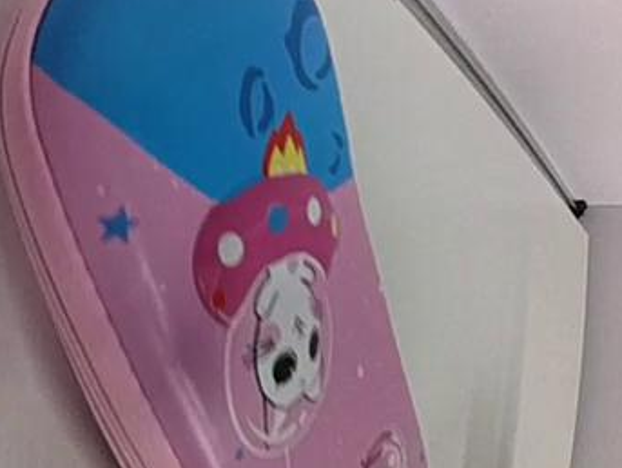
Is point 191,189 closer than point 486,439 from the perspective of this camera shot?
Yes

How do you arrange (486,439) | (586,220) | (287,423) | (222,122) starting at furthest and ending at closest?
(586,220) > (486,439) > (287,423) > (222,122)

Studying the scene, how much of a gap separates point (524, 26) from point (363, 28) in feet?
0.620

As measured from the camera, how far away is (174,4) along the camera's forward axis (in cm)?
10.7

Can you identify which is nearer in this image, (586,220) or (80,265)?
(80,265)

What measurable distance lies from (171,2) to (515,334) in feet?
1.394

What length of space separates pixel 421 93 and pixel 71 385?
233 mm

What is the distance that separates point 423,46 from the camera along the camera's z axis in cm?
31.4

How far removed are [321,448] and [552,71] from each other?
397mm

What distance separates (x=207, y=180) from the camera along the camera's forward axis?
0.114 metres

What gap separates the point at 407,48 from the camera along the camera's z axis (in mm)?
296

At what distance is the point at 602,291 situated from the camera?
0.803 metres

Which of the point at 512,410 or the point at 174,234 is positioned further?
the point at 512,410

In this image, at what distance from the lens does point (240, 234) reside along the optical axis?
0.122m

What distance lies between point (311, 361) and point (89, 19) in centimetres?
9.2

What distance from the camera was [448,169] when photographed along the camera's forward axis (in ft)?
1.110

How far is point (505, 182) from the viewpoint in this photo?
1.422 feet

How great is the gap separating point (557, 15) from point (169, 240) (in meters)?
0.354

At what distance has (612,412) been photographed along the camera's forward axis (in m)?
0.761

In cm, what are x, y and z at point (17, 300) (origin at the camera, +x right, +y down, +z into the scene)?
(-6.4, 1.4, 12.4)

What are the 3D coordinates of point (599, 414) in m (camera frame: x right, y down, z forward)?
(0.401, 0.248, 0.769)

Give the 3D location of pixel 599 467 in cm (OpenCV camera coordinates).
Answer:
(40.2, 32.1, 75.3)

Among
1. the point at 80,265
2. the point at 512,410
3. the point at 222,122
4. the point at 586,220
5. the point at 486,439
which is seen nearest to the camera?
the point at 80,265
